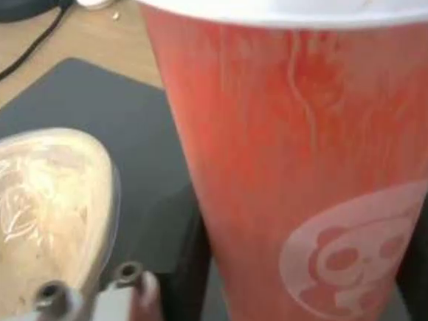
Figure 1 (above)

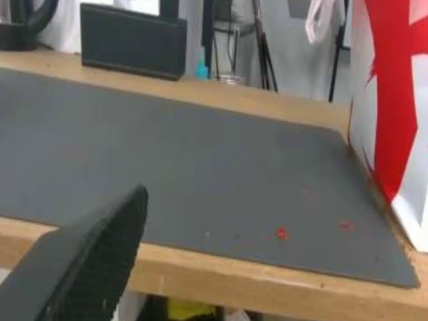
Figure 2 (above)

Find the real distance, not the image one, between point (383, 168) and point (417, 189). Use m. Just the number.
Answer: 0.047
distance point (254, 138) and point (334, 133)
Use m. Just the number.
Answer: 0.171
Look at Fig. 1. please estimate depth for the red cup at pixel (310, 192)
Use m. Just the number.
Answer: 0.064
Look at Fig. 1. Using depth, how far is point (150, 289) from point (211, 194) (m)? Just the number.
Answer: 0.022
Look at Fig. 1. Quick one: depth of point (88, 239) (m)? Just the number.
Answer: 0.183
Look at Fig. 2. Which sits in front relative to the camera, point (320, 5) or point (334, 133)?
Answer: point (320, 5)
